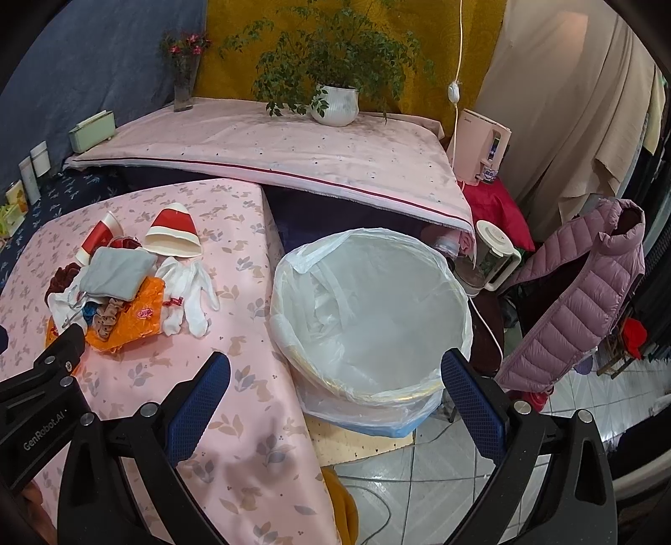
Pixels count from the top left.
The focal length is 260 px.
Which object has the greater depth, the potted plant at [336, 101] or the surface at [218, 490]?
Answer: Of the potted plant at [336, 101] and the surface at [218, 490], the camera is farther from the potted plant at [336, 101].
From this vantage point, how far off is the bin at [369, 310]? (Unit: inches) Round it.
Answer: The camera sees the bin at [369, 310] at a depth of 19 inches.
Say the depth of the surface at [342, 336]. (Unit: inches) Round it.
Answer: The surface at [342, 336] sits 20 inches from the camera.
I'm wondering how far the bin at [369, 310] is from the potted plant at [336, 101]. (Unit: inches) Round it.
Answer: The vector from the potted plant at [336, 101] to the bin at [369, 310] has a length of 25 inches.
